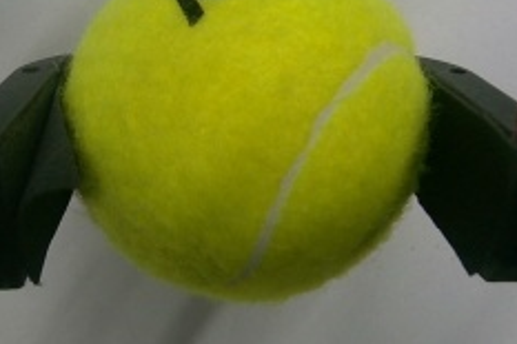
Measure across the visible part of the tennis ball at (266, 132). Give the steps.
True size ≈ 5.6 cm
Opposite edges: (95, 18), (394, 217)
Size in pixels = √((394 - 95)² + (217 - 18)²) = 359 px
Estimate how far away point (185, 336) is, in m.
0.137
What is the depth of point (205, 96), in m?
0.060
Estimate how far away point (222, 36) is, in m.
0.062
